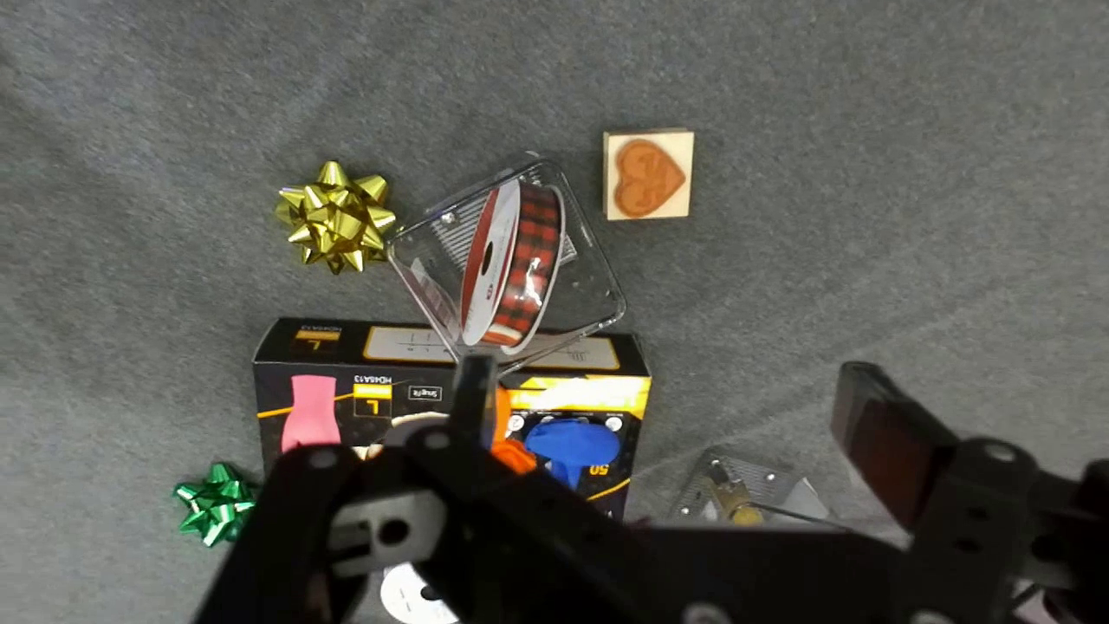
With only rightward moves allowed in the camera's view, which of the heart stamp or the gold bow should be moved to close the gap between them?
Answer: the gold bow
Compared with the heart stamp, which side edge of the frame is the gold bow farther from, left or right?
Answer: right
